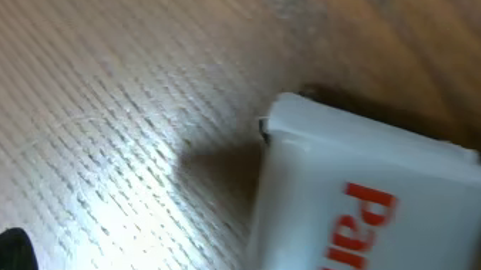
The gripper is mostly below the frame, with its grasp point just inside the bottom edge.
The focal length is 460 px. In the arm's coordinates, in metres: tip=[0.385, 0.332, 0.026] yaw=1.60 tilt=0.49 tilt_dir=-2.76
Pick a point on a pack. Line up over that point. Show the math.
Pack: pixel (374, 228)
Where the gripper would land: (257, 252)
Error right in the picture ≈ 0.025 m
Error up in the picture ≈ 0.007 m
Picture right, in the arm's axes = (cos(yaw), sin(yaw)) = (cos(1.60), sin(1.60)) = (-0.029, 1.000)
Picture up, in the arm's axes = (-sin(yaw), cos(yaw)) = (-1.000, -0.029)
Move = error right × picture right + error up × picture up = 0.025 × (-0.029, 1.000) + 0.007 × (-1.000, -0.029) = (-0.008, 0.025) m
New position = tip + move = (0.385, 0.332) + (-0.008, 0.025) = (0.377, 0.357) m
Length of the move = √((-0.008)² + 0.025²) = 0.026 m
Lined up already (within 0.02 m)? 0.026 ≥ 0.02, so no
